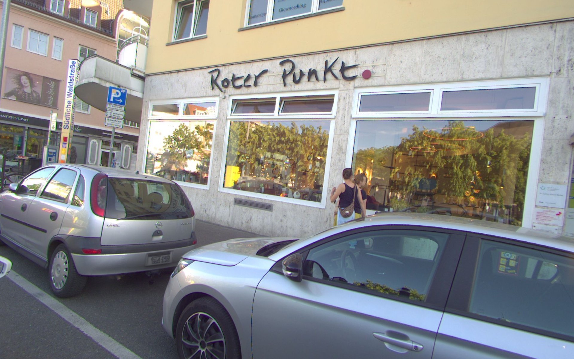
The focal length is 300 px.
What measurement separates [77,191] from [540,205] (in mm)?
6623

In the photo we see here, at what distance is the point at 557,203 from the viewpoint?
4645 millimetres

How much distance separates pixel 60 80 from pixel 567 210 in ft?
96.0

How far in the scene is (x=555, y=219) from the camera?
183 inches

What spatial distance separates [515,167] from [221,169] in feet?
25.6

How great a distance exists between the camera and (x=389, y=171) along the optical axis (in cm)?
1117

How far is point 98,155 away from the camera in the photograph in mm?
24315

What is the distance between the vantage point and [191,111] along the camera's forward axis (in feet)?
38.0

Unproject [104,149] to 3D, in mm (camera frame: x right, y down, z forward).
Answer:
(-15759, -3142, 25256)

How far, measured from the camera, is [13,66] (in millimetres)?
20712

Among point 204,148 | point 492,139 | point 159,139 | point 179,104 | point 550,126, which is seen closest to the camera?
point 550,126

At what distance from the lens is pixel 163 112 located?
1047 cm

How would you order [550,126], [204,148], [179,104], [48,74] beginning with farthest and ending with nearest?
1. [48,74]
2. [204,148]
3. [179,104]
4. [550,126]

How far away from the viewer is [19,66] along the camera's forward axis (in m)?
21.0

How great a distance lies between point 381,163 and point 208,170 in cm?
647

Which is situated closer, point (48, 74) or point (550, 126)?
point (550, 126)

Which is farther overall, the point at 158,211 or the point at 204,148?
the point at 204,148

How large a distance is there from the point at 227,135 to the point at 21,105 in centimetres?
2221

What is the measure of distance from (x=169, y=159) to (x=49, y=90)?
19.3m

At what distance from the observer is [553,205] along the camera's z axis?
464 cm

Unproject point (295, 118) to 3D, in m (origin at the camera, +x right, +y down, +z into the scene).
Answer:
(0.17, -1.60, 7.07)

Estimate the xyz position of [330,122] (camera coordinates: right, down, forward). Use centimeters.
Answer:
(94, -140, 656)
